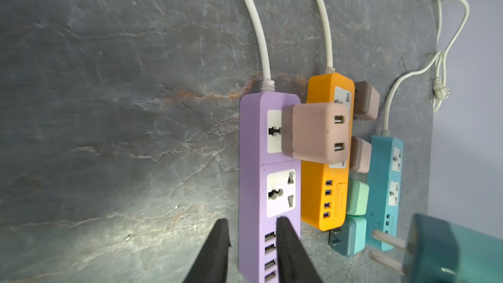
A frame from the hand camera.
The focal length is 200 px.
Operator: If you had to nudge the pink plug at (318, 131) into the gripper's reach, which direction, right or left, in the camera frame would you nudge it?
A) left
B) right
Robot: A
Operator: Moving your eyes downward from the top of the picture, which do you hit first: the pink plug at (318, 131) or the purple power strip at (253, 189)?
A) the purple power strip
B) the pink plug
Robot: B
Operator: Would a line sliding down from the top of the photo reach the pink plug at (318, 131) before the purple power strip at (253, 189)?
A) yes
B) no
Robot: A
